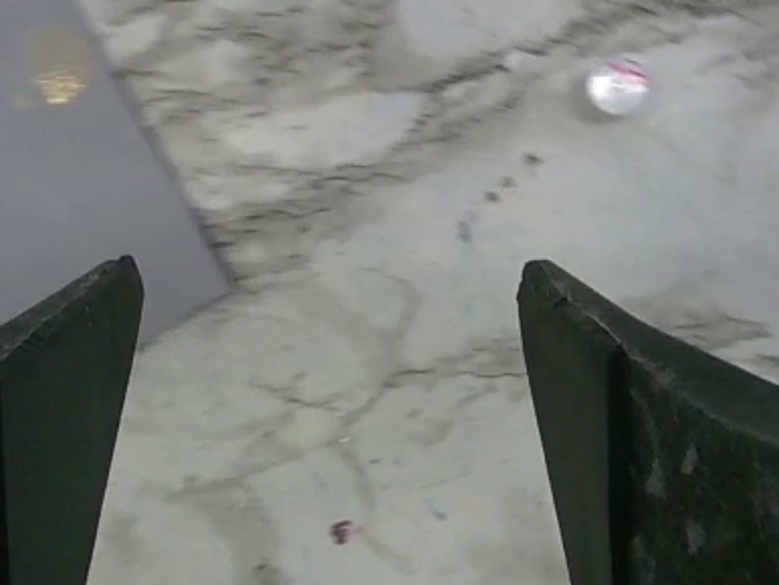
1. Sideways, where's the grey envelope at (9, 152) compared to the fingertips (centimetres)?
Left 13.0 centimetres.
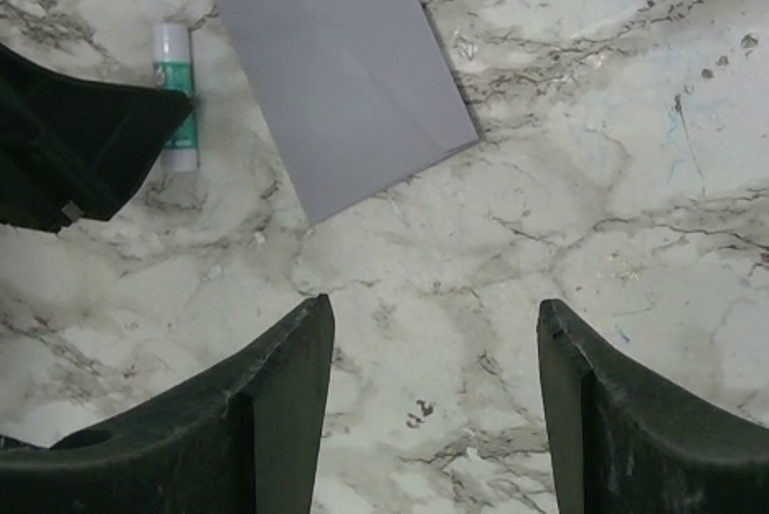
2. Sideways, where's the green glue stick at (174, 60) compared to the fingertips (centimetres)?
Left 15.4 centimetres.
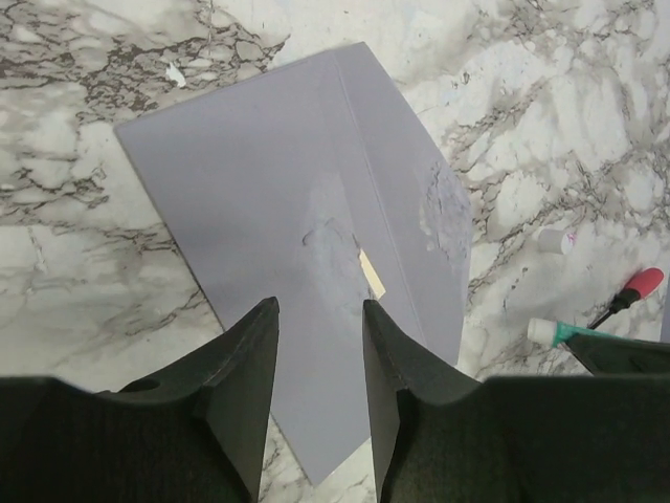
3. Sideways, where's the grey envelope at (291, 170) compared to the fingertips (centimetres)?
Left 1.7 centimetres.
